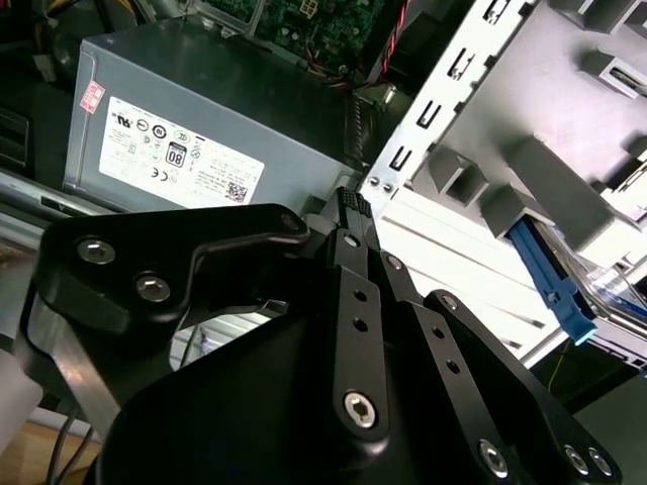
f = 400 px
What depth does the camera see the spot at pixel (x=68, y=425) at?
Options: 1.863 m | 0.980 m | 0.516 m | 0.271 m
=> 0.516 m
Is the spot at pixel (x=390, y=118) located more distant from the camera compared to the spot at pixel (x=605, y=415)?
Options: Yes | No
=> No
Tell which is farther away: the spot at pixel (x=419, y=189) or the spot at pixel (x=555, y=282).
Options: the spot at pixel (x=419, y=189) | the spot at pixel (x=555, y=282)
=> the spot at pixel (x=419, y=189)
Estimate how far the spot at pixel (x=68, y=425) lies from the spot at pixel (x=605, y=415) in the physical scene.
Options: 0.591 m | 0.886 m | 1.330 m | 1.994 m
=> 1.994 m
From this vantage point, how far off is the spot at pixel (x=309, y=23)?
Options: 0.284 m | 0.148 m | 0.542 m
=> 0.284 m
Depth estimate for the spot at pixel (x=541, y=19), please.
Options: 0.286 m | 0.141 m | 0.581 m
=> 0.286 m
